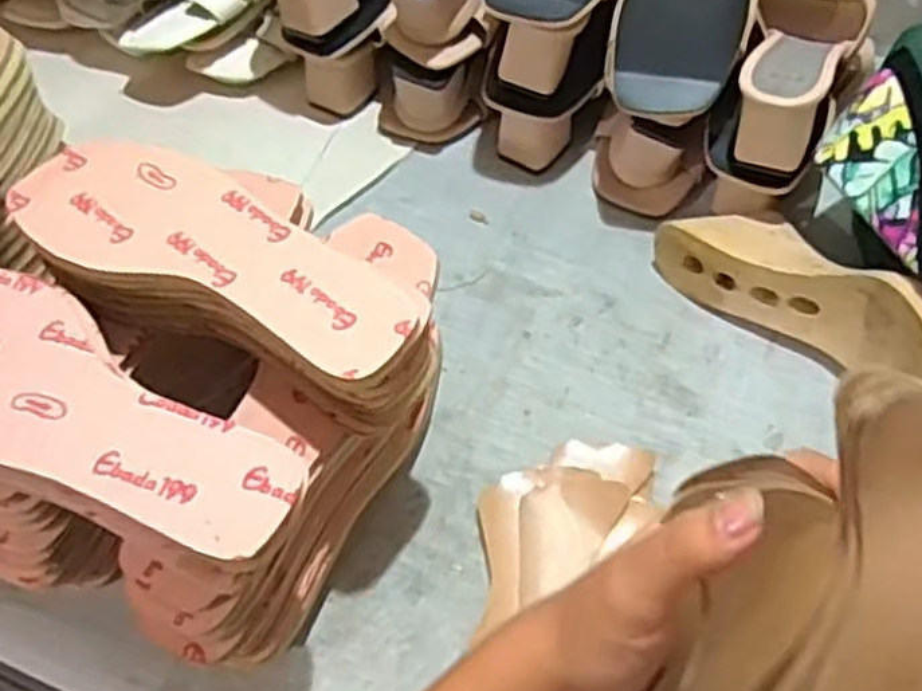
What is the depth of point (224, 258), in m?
0.485
